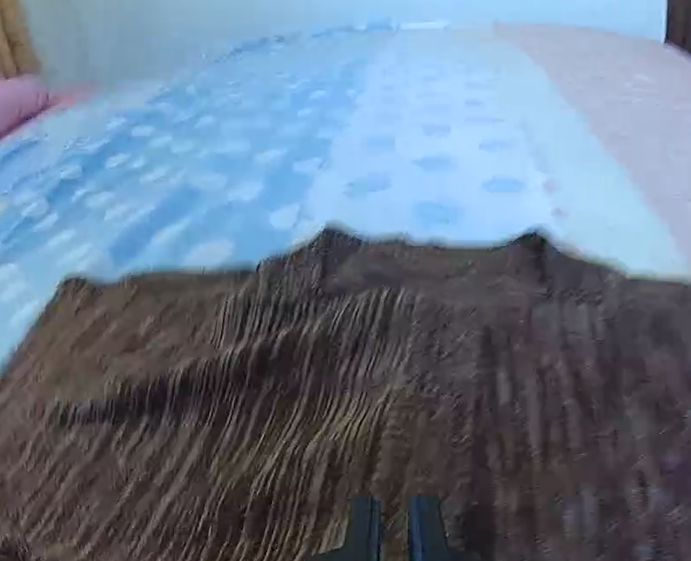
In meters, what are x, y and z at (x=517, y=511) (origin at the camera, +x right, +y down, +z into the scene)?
(0.047, 0.063, 0.131)

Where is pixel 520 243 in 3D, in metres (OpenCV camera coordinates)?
(0.087, -0.020, 0.258)

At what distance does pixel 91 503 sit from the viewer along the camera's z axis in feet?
0.508

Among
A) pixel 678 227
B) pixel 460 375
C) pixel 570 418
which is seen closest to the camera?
pixel 570 418

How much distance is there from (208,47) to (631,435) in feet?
7.547

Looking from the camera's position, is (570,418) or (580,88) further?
(580,88)

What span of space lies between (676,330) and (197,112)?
0.602 metres

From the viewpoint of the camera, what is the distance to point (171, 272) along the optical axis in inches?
10.82

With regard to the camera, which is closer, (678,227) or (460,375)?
(460,375)

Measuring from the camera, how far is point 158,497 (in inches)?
6.08

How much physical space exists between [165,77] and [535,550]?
3.493ft

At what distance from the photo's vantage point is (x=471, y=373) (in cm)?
17.6

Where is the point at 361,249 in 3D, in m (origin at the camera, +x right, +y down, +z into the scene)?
(0.008, -0.016, 0.267)

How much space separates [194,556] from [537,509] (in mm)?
99

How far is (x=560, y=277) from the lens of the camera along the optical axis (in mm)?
224

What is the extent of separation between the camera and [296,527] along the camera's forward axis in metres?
0.139

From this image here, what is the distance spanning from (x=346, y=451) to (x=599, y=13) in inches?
87.56

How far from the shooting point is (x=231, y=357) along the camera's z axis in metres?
0.198

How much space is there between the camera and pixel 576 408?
0.518 feet

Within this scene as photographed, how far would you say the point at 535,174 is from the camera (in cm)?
34.0

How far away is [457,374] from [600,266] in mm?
98

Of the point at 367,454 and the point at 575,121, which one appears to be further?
the point at 575,121

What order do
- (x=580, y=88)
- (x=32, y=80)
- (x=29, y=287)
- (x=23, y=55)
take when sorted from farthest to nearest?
1. (x=23, y=55)
2. (x=32, y=80)
3. (x=580, y=88)
4. (x=29, y=287)
